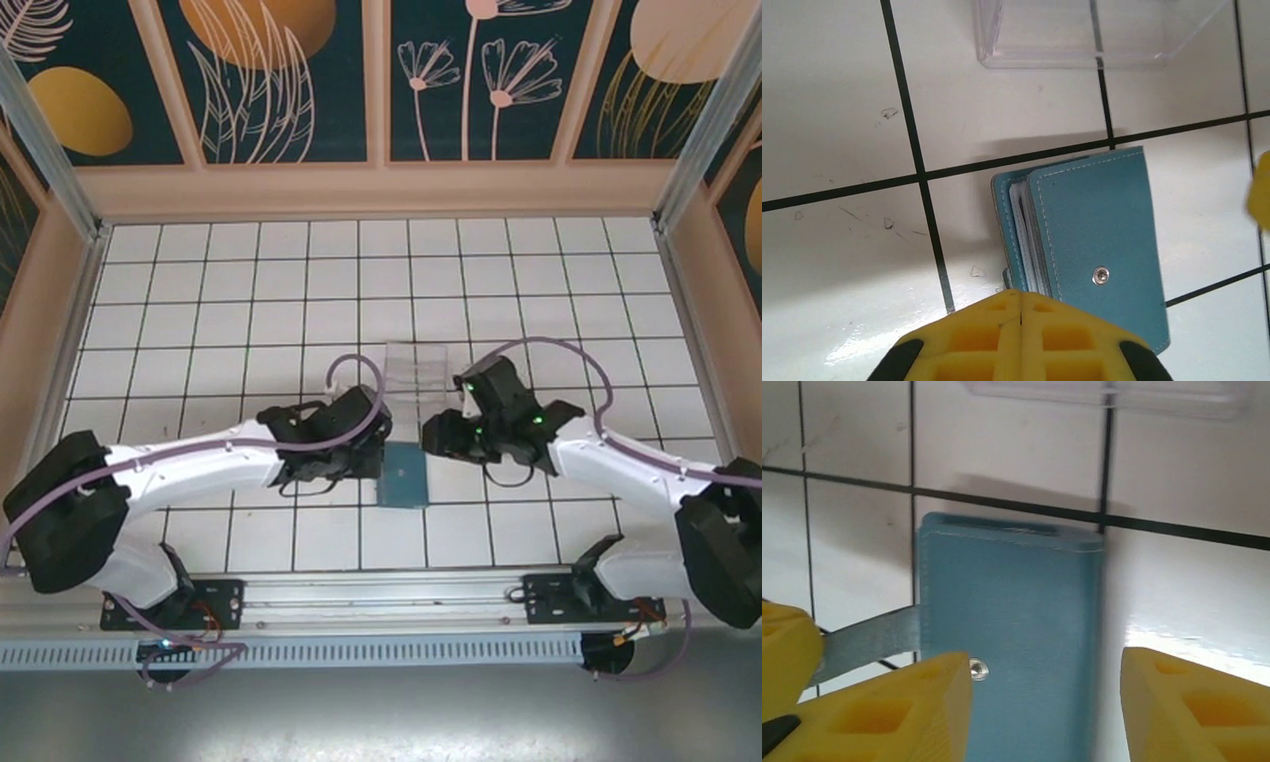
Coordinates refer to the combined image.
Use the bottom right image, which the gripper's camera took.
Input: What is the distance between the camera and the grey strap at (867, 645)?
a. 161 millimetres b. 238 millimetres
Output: a. 161 millimetres
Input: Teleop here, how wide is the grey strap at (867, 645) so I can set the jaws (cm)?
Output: 1.6 centimetres.
